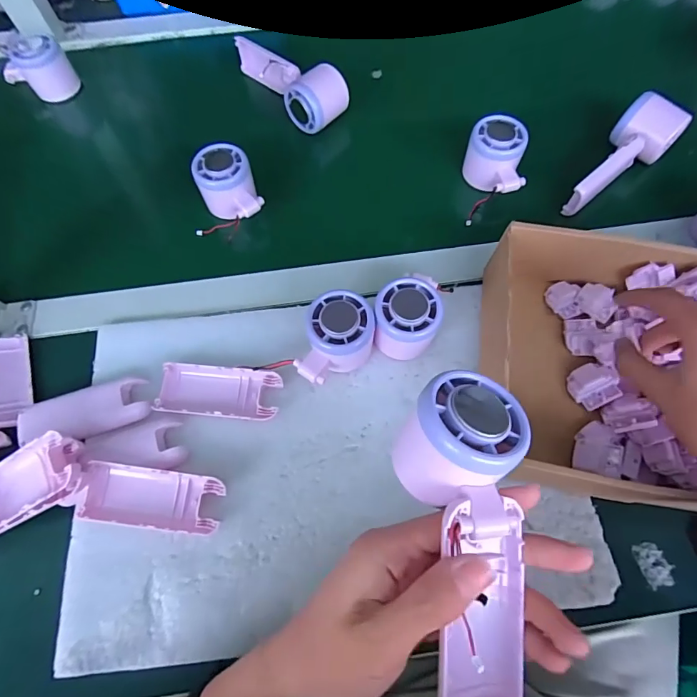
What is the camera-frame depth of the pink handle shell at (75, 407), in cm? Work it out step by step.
Edges: (17, 440), (149, 403)
True span across the line of sight ≈ 11.3 cm
Span in the image = √((149 - 17)² + (440 - 403)²) = 137 px
Focal length ≈ 440 px
Depth = focal length × true span / span in the image = 440 × 11.3 / 137 = 36.3 cm
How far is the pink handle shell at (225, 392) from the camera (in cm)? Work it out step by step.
Edges: (163, 375), (283, 386)
True span across the line of sight ≈ 10.3 cm
Span in the image = √((283 - 163)² + (386 - 375)²) = 121 px
Depth = focal length × true span / span in the image = 440 × 10.3 / 121 = 37.5 cm
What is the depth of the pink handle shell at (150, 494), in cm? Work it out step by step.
Edges: (74, 502), (218, 522)
True span across the line of sight ≈ 11.2 cm
Span in the image = √((218 - 74)² + (522 - 502)²) = 145 px
Depth = focal length × true span / span in the image = 440 × 11.2 / 145 = 34.0 cm
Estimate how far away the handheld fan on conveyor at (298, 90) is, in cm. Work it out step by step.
Edges: (239, 35), (328, 125)
True span across the line of sight ≈ 15.1 cm
Span in the image = √((328 - 239)² + (125 - 35)²) = 127 px
Depth = focal length × true span / span in the image = 440 × 15.1 / 127 = 52.3 cm
